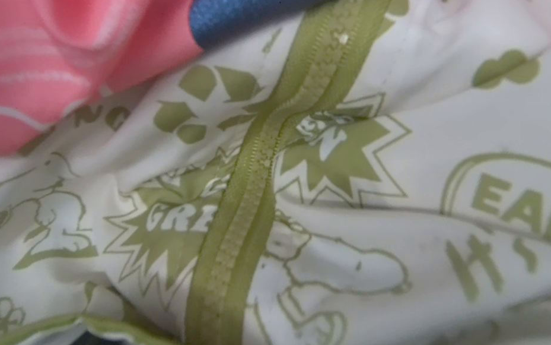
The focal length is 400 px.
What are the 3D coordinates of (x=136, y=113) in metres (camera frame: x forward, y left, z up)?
(0.092, 0.031, 0.013)

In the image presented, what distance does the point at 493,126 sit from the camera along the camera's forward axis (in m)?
0.075

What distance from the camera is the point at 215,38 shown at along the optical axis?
0.082 m

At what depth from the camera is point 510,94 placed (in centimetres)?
7.5

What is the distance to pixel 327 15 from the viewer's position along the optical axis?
8.5 centimetres

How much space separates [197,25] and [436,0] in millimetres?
54

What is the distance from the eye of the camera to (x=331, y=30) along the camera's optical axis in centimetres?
8.4

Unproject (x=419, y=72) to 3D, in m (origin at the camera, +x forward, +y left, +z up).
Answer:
(0.082, -0.031, 0.020)

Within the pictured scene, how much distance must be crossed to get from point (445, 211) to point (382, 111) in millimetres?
25

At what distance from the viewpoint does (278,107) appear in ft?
0.299

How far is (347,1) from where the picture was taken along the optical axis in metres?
0.085

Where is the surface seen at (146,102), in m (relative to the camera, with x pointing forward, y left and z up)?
(0.091, 0.028, 0.015)

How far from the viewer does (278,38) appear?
0.277 ft

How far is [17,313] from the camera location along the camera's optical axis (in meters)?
0.096
